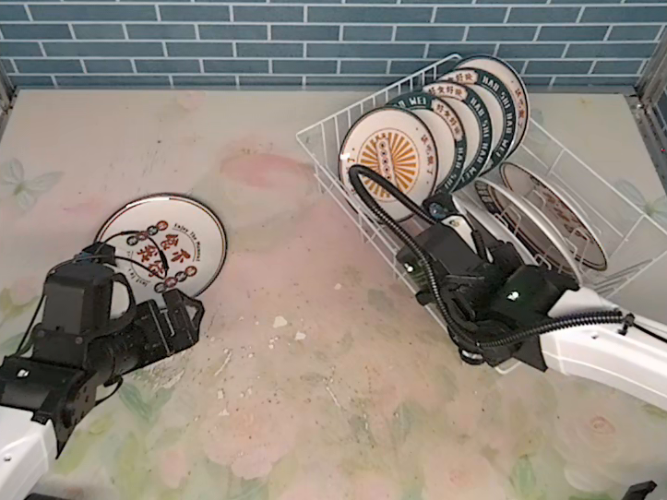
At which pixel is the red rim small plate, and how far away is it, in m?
(518, 90), 1.029 m
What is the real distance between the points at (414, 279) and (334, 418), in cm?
29.9
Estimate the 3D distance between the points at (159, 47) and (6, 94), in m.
0.307
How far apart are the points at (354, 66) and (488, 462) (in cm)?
68.6
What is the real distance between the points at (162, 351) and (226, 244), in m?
0.284
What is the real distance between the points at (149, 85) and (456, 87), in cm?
56.4
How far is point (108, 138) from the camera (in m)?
1.173
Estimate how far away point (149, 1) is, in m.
1.124
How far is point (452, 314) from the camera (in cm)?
62.6
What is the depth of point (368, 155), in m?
1.061
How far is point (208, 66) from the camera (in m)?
1.240
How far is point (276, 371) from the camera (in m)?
0.905
